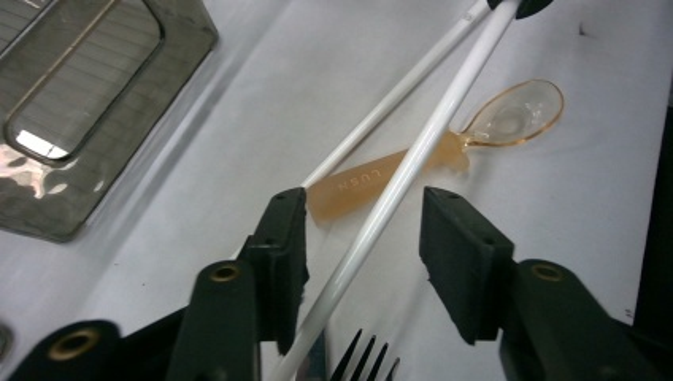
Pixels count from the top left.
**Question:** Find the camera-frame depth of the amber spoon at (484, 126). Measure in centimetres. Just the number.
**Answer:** 17.4

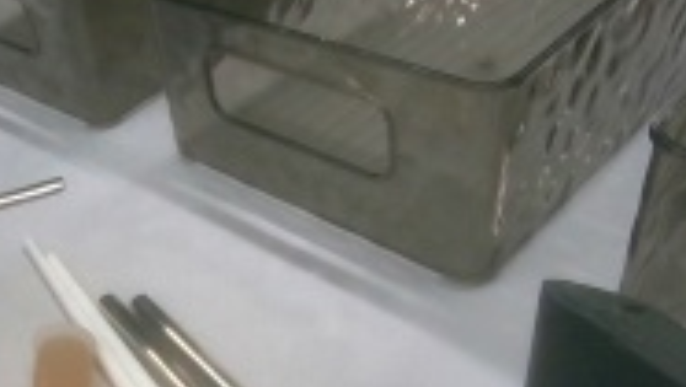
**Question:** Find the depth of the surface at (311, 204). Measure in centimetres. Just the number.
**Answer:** 30.9

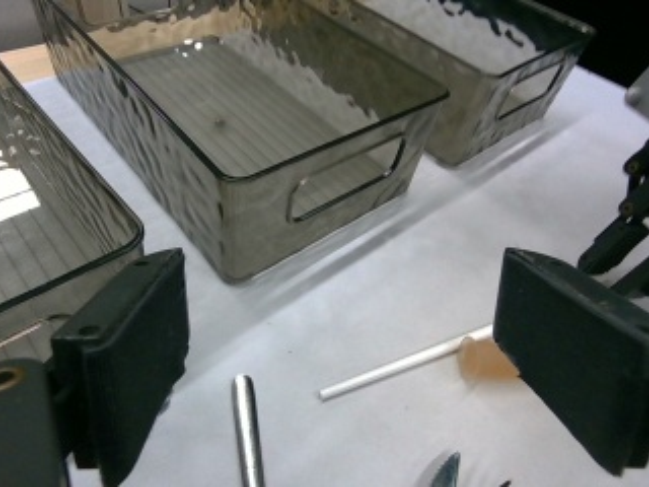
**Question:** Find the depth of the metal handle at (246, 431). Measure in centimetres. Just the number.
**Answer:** 18.9

